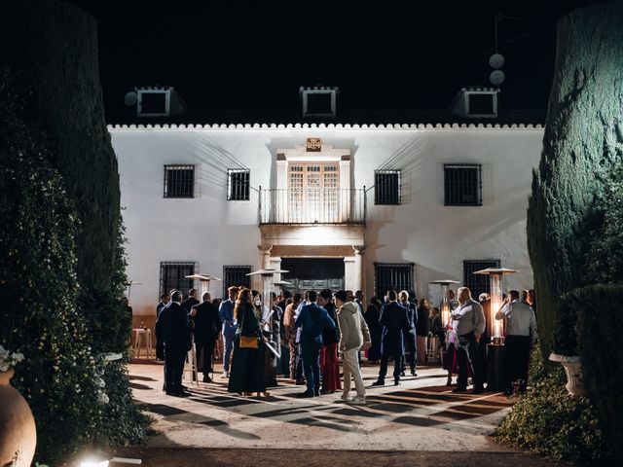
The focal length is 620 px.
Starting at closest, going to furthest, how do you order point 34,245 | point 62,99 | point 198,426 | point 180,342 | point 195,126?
point 34,245
point 62,99
point 198,426
point 180,342
point 195,126

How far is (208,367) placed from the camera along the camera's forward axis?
12.5 meters

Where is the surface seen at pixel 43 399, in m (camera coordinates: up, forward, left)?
(-1.37, 5.12, 2.22)

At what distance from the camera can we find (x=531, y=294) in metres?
11.6

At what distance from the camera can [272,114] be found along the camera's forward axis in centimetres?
2280

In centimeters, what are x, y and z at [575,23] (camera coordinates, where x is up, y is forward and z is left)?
(243, 717, -306)

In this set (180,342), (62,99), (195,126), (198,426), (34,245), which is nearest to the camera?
(34,245)

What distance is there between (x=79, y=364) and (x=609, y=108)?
602 centimetres

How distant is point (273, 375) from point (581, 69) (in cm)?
754

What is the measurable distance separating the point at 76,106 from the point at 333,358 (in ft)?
20.5

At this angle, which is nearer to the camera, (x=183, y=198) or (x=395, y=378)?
(x=395, y=378)

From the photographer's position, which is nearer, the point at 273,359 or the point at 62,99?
the point at 62,99

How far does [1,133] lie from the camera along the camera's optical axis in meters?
5.30

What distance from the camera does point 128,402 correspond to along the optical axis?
279 inches

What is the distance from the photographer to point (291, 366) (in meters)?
12.9

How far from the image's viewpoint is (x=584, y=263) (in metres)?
6.63

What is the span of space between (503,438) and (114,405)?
424cm

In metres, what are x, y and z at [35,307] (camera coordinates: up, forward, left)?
(-0.61, 5.04, 2.25)

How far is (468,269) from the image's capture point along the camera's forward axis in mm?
20281

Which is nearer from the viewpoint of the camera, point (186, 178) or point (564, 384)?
point (564, 384)

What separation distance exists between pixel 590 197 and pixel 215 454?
4.79 m

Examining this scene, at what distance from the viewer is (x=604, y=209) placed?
21.6 feet

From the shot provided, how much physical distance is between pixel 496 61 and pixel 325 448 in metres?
20.6
